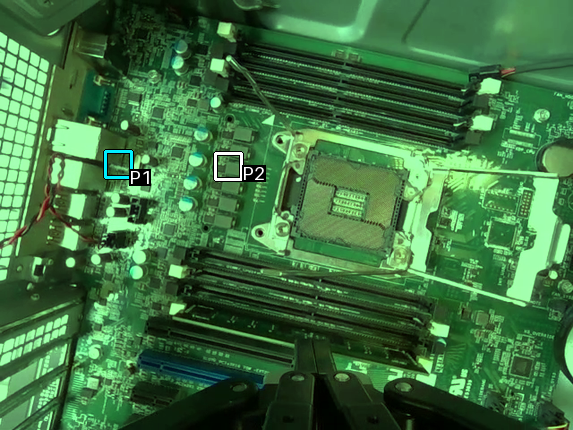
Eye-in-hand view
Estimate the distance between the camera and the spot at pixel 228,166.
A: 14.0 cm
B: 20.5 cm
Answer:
B
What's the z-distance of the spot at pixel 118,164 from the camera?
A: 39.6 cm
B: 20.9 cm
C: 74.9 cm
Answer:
B
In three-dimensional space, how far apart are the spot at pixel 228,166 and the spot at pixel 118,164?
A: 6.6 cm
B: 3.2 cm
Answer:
A
